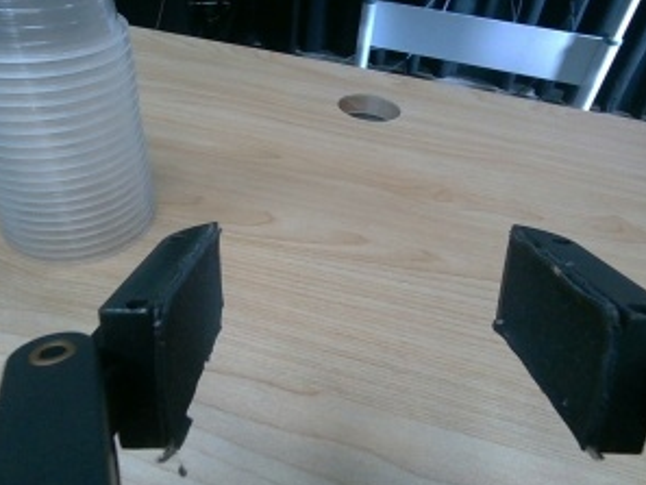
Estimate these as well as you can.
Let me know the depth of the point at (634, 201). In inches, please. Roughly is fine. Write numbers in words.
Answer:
Twelve inches.
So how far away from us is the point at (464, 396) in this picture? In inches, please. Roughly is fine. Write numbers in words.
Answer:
Seven inches.
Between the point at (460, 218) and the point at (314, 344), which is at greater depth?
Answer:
The point at (460, 218).
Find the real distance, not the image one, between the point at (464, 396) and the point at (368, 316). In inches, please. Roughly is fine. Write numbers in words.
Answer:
Two inches.
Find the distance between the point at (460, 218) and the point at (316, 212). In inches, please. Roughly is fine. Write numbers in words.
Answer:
Three inches.
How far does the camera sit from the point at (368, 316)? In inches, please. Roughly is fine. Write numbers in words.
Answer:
Eight inches.
